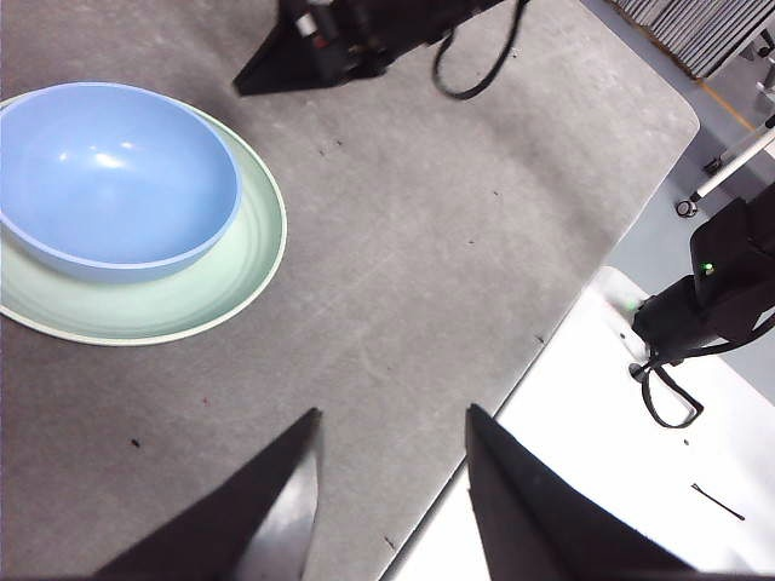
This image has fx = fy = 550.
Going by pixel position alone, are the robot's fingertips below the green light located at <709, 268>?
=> yes
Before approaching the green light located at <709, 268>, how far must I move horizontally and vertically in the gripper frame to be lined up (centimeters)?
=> right 24.8 centimeters and down 6.6 centimeters
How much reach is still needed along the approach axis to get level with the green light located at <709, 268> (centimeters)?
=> 31.5 centimeters
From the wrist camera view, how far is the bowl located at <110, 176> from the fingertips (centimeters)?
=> 33.2 centimeters
